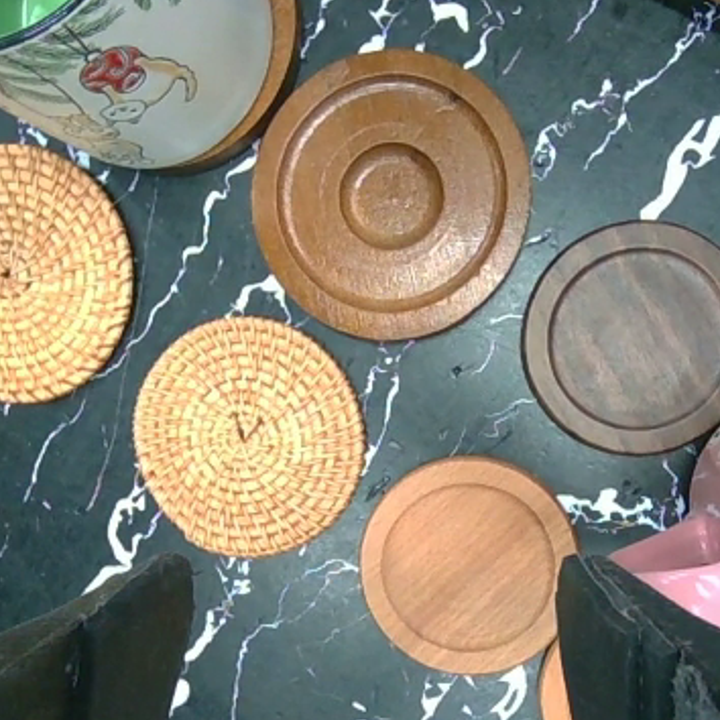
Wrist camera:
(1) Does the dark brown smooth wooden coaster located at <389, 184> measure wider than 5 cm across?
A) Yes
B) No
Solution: A) Yes
